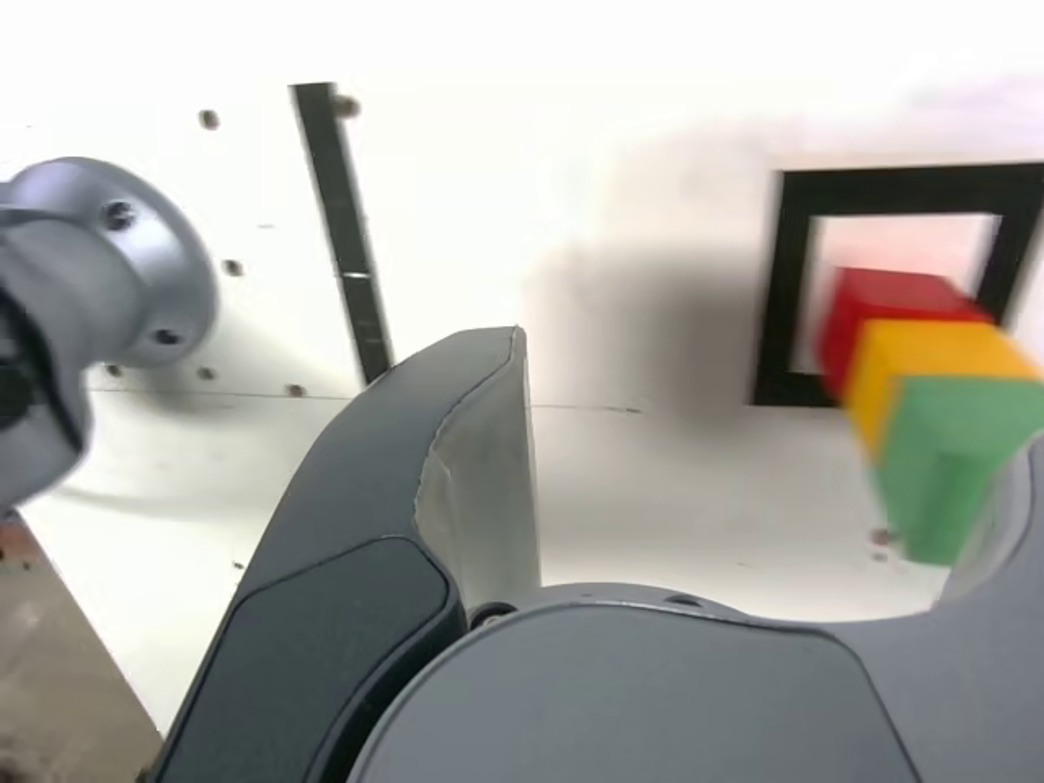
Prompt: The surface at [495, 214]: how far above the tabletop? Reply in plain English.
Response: Its height is 0.0 centimetres.

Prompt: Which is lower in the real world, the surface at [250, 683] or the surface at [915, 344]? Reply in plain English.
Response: The surface at [915, 344] is lower.

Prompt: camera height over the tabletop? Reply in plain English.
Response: It's 26.1 centimetres up.

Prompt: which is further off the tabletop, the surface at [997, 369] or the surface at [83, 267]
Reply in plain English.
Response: The surface at [997, 369] is higher.

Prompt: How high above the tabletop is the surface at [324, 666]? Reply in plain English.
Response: It's 22.6 centimetres up.

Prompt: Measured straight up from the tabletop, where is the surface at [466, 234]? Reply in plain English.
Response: It's 0.0 centimetres up.

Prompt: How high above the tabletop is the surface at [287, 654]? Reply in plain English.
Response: Its height is 22.5 centimetres.

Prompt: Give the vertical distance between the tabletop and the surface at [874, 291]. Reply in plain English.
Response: Its height is 2.3 centimetres.

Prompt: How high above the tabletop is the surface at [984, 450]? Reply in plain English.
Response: It's 11.2 centimetres up.

